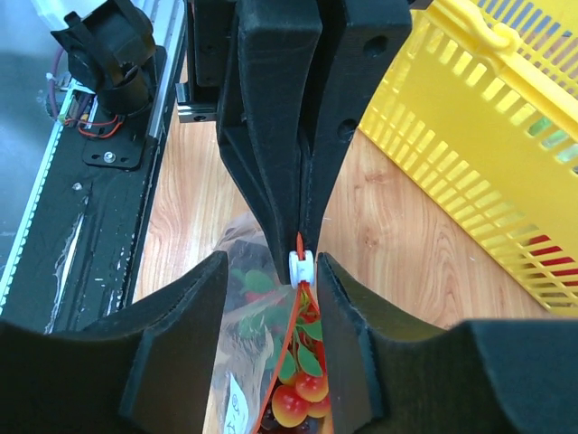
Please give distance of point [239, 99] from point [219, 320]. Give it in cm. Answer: 8.7 centimetres.
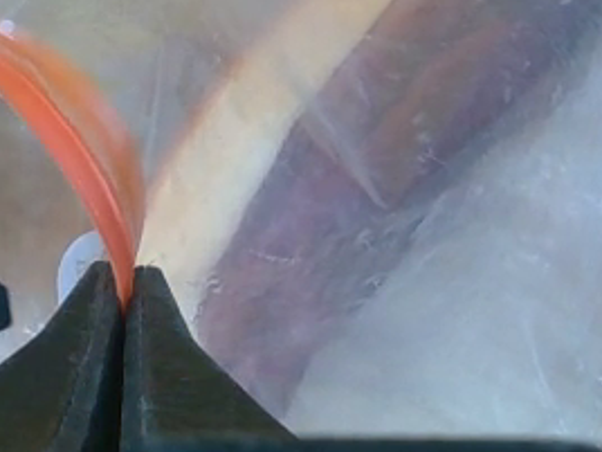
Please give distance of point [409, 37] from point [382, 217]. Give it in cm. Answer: 6.5 centimetres.
